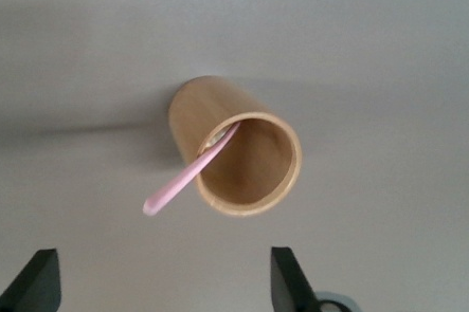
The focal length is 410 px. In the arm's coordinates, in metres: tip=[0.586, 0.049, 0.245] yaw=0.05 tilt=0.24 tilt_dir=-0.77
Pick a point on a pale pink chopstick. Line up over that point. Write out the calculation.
Pale pink chopstick: pixel (185, 179)
Going straight down, the gripper lands at: (135, 102)
Gap right in the picture ≈ 0.021 m
Gap up in the picture ≈ -0.004 m
Picture right, in the arm's axes = (cos(yaw), sin(yaw)) = (cos(0.05), sin(0.05)) = (0.999, 0.050)
Picture up, in the arm's axes = (-sin(yaw), cos(yaw)) = (-0.050, 0.999)
Move = gap right × picture right + gap up × picture up = 0.021 × (0.999, 0.050) + (-0.004) × (-0.050, 0.999) = (0.021, -0.003) m
New position = tip + move = (0.586, 0.049) + (0.021, -0.003) = (0.607, 0.046) m
Distance to move = √(0.021² + (-0.003)²) = 0.021 m
Lined up already (within 0.02 m)? 0.021 ≥ 0.02, so no
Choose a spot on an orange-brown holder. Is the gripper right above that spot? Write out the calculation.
Orange-brown holder: pixel (245, 161)
Going straight down, the gripper lands at: (135, 102)
Gap right in the picture ≈ 0.090 m
Gap up in the picture ≈ -0.044 m
Picture right, in the arm's axes = (cos(yaw), sin(yaw)) = (cos(0.05), sin(0.05)) = (0.999, 0.050)
Picture up, in the arm's axes = (-sin(yaw), cos(yaw)) = (-0.050, 0.999)
Move = gap right × picture right + gap up × picture up = 0.090 × (0.999, 0.050) + (-0.044) × (-0.050, 0.999) = (0.092, -0.039) m
New position = tip + move = (0.586, 0.049) + (0.092, -0.039) = (0.678, 0.010) m
Distance to move = √(0.092² + (-0.039)²) = 0.100 m
Lined up (within 0.02 m)? 0.100 ≥ 0.02, so no
